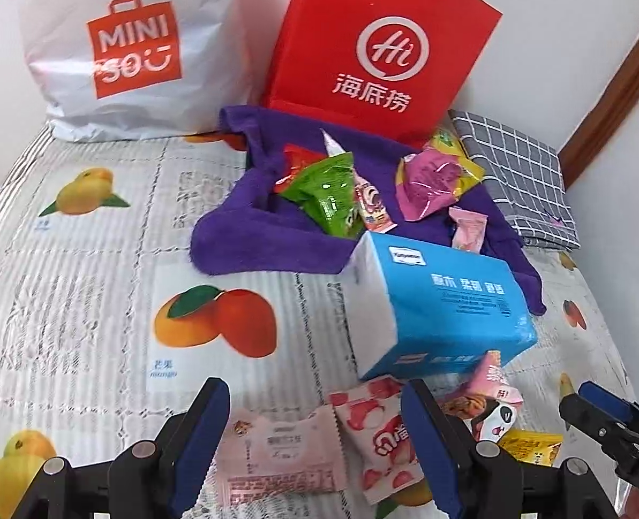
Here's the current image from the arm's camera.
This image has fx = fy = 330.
Does the gap between the lens and the surface at 226,487 exceed 0.05 m?
A: Yes
B: No
A
Tell me how far into the scene the surface at 205,222 sits, measured from the camera.
A: 0.433 m
B: 0.221 m
C: 0.848 m
D: 0.113 m
B
the camera and the surface at 322,168 less than 0.15 m apart?
A: Yes
B: No
B
which one closer to camera, the surface at 559,237 or the surface at 179,277?
A: the surface at 559,237
B: the surface at 179,277
B
For this image, is the surface at 351,104 less than 0.21 m away from the camera?
A: Yes
B: No
B
